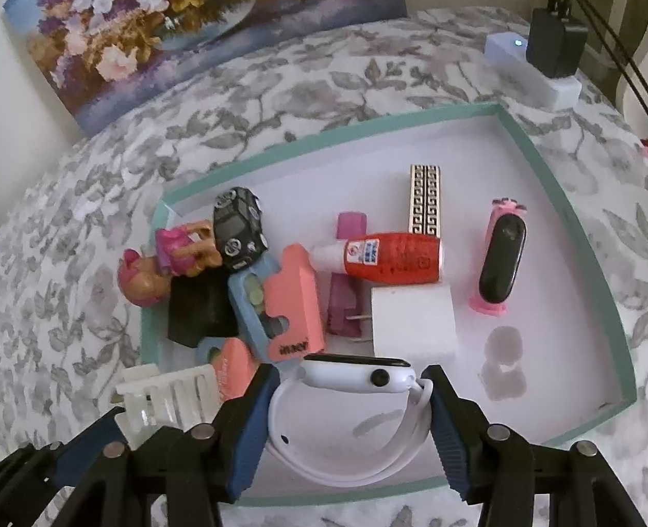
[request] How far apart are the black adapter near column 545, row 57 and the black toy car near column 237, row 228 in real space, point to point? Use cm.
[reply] 30.6 centimetres
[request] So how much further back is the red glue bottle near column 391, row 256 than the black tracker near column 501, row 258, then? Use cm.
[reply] 2.7 centimetres
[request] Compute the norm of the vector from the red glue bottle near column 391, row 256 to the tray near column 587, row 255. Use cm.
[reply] 12.4 centimetres
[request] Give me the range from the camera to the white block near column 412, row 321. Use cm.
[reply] 15.1 centimetres
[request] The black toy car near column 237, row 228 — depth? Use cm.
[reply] 19.9 centimetres
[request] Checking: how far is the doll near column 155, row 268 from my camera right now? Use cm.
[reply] 18.0 centimetres
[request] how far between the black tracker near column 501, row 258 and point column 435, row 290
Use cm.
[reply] 3.8 centimetres
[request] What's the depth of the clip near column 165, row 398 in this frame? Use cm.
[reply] 12.9 centimetres
